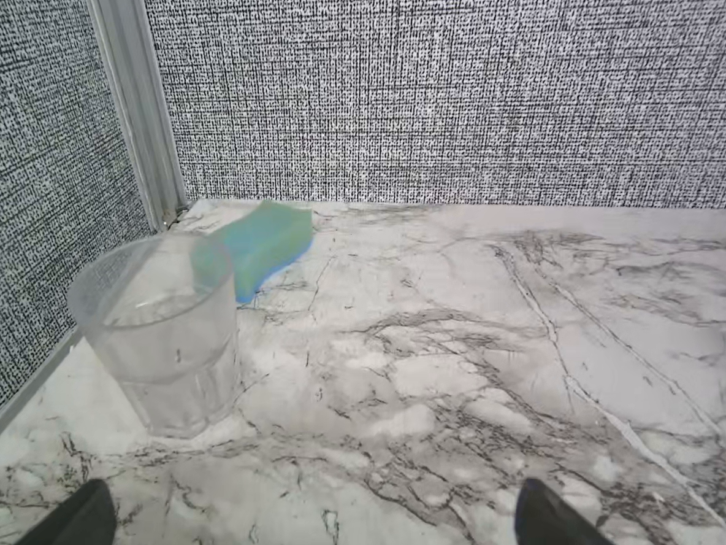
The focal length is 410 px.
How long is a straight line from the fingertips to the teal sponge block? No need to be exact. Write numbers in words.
Two hundred seventy-four millimetres

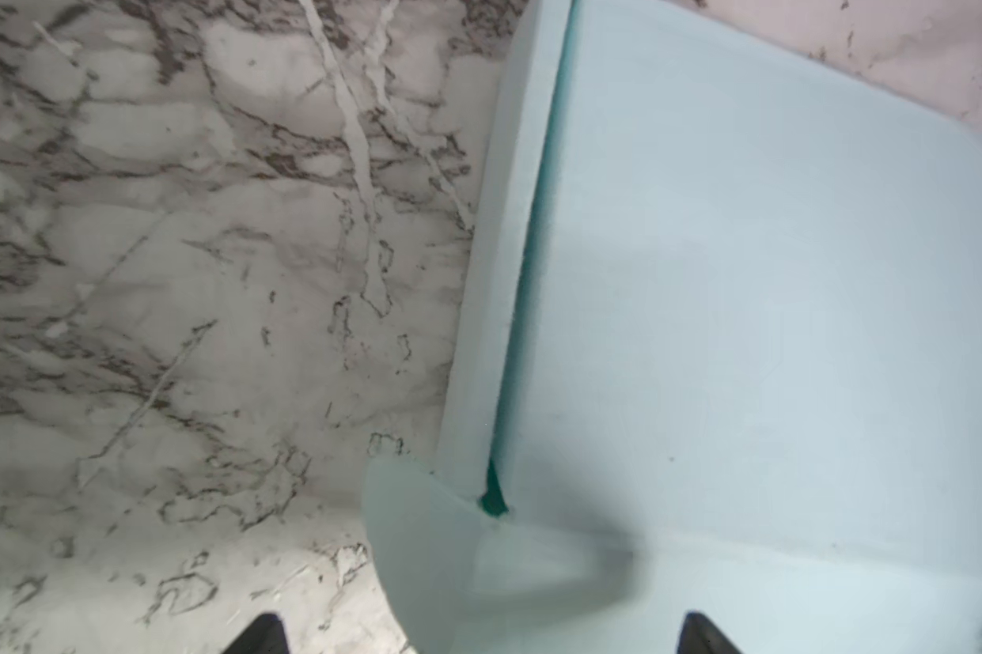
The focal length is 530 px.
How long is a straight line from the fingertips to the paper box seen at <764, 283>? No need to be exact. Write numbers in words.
Ninety-two millimetres

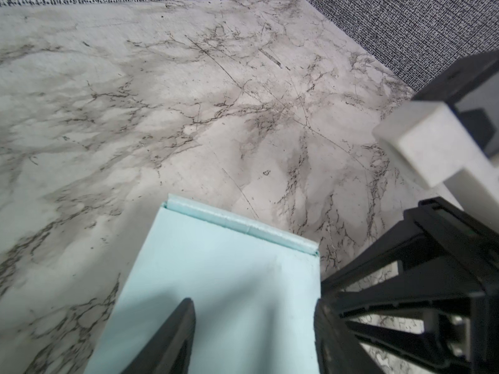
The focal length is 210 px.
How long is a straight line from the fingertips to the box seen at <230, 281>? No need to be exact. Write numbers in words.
Twenty-one millimetres

